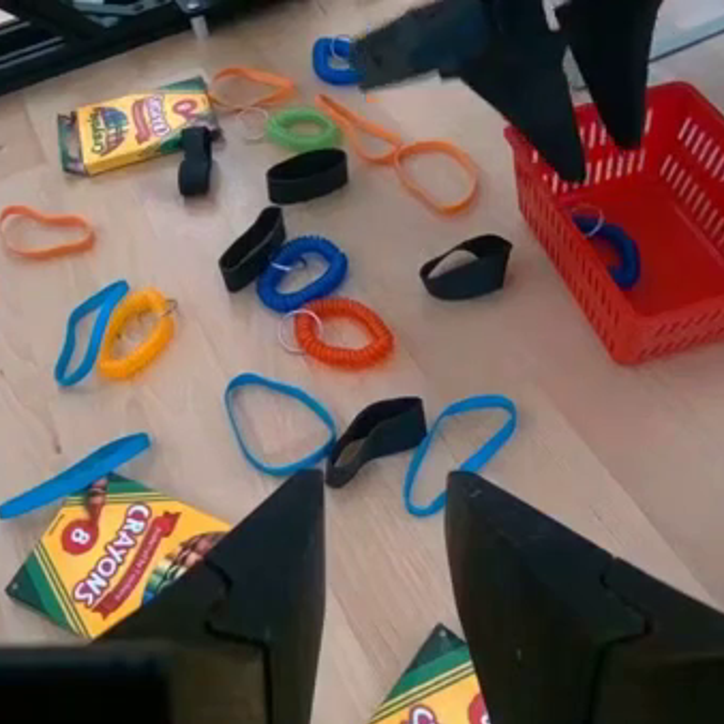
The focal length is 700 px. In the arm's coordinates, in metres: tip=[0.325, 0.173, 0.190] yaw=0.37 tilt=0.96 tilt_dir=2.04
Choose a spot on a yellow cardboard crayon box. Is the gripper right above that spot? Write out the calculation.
Yellow cardboard crayon box: at (129, 536)
Where the gripper would land: (424, 710)
Offset right in the image ≈ -0.131 m
Offset up in the image ≈ 0.075 m
Image right, in the arm's axes = (cos(yaw), sin(yaw)) = (cos(0.37), sin(0.37)) = (0.932, 0.362)
Image up, in the arm's axes = (-sin(yaw), cos(yaw)) = (-0.362, 0.932)
Move = offset right × image right + offset up × image up = -0.131 × (0.932, 0.362) + 0.075 × (-0.362, 0.932) = (-0.149, 0.022) m
Target = tip + move = (0.325, 0.173) + (-0.149, 0.022) = (0.176, 0.195) m
Length of the move = √((-0.149)² + 0.022²) = 0.151 m
Lined up (within 0.02 m)? 0.151 ≥ 0.02, so no
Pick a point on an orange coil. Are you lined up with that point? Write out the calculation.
Orange coil: at (363, 356)
Where the gripper would land: (424, 710)
Offset right in the image ≈ -0.020 m
Offset up in the image ≈ 0.175 m
Image right, in the arm's axes = (cos(yaw), sin(yaw)) = (cos(0.37), sin(0.37)) = (0.932, 0.362)
Image up, in the arm's axes = (-sin(yaw), cos(yaw)) = (-0.362, 0.932)
Move = offset right × image right + offset up × image up = -0.020 × (0.932, 0.362) + 0.175 × (-0.362, 0.932) = (-0.082, 0.156) m
Target = tip + move = (0.325, 0.173) + (-0.082, 0.156) = (0.243, 0.329) m
Length of the move = √((-0.082)² + 0.156²) = 0.176 m
Lined up (within 0.02 m)? 0.176 ≥ 0.02, so no
